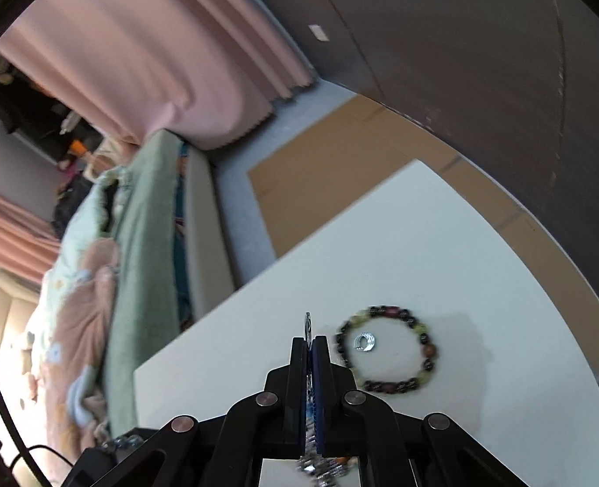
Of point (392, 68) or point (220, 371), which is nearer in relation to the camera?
point (220, 371)

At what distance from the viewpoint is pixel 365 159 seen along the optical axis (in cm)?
87.0

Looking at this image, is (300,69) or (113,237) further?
(300,69)

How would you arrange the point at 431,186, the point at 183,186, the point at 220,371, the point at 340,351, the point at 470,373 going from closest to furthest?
the point at 470,373, the point at 340,351, the point at 431,186, the point at 220,371, the point at 183,186

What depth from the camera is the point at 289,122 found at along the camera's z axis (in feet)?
4.25

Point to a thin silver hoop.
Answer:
(309,326)

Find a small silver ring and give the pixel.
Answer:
(364, 342)

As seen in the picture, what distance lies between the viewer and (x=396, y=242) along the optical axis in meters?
0.19

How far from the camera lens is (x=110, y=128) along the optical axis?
1.06 metres

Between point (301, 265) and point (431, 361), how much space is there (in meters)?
0.13

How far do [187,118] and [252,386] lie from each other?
4.403 feet

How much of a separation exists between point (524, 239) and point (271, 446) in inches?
26.62

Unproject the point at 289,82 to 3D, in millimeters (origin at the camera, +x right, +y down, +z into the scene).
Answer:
(-57, -898, 1310)

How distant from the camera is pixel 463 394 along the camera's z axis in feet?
0.37

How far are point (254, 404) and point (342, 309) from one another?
0.12 meters

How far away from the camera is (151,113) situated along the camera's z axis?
44.97 inches

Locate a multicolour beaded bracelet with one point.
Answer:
(388, 352)

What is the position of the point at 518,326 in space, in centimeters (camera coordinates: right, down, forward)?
(12.6, 4.3, 11.1)

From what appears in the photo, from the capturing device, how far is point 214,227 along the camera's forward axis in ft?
3.03

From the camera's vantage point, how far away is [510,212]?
1.693 ft
